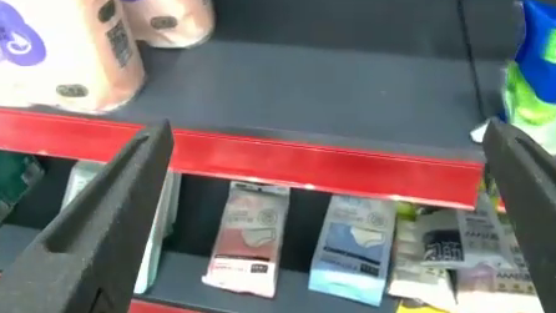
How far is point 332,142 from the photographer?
0.331 metres

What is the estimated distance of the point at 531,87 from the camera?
11.05 inches

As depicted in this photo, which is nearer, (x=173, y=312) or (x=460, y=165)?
(x=460, y=165)

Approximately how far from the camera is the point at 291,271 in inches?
27.91

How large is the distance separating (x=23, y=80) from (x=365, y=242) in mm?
538

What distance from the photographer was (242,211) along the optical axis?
755mm

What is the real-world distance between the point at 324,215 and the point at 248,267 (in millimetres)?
184

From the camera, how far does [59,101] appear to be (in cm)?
35.6

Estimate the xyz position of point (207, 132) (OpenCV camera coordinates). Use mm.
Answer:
(-59, -20, 351)

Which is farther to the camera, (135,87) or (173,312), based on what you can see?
(173,312)

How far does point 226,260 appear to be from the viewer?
2.282ft

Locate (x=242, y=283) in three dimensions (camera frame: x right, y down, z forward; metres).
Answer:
(-0.057, 0.205, 0.673)

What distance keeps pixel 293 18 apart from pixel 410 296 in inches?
18.00

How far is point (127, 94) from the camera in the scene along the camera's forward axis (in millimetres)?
376

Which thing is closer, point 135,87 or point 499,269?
point 135,87

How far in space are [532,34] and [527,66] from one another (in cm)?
2.3

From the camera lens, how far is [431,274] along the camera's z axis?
655 millimetres

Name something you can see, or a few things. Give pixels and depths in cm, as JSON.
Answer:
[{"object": "pink roll pack", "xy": [28, 18], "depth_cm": 29.5}]
